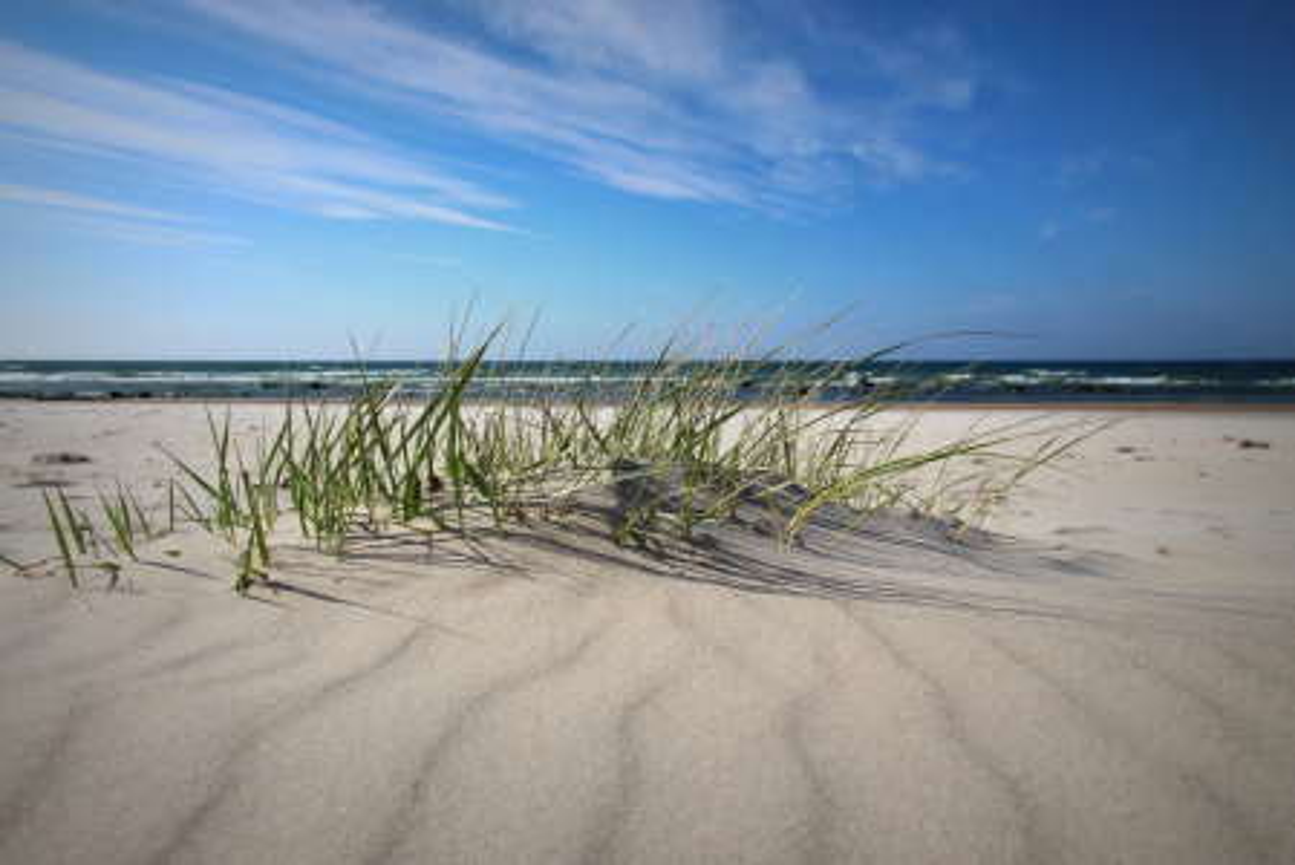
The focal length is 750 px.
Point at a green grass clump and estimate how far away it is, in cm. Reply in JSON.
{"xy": [575, 445], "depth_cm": 117.7}
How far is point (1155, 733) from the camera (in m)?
0.64
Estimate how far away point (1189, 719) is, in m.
0.66
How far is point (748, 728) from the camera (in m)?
0.63
